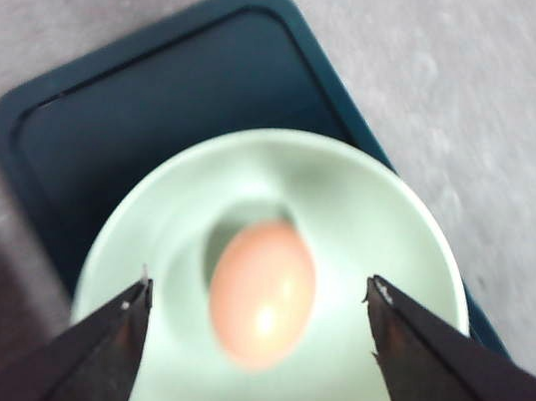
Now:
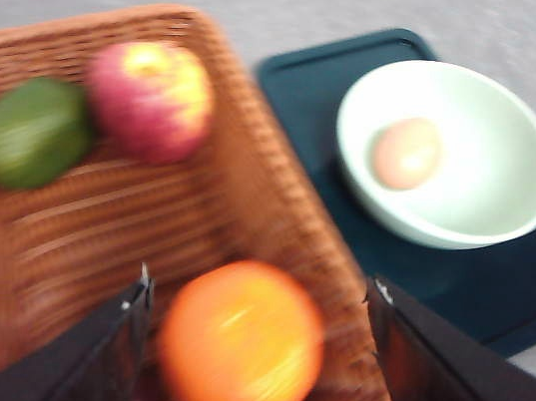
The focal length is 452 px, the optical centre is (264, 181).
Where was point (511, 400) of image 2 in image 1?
on the gripper
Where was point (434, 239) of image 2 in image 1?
out of view
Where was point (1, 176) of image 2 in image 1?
out of view
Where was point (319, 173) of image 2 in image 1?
hidden
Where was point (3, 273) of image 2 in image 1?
out of view
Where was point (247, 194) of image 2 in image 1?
out of view
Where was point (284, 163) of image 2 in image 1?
out of view
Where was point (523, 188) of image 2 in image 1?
hidden
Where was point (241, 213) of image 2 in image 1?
out of view
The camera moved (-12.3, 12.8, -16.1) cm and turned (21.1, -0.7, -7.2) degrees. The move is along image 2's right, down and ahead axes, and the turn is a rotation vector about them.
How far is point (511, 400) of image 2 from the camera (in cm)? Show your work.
In image 1: it moves with the camera, so can't triangulate
Depth by eye ≈ 7.2 cm
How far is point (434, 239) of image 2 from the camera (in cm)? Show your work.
In image 1: out of view, so can't triangulate
Depth by eye ≈ 27.1 cm
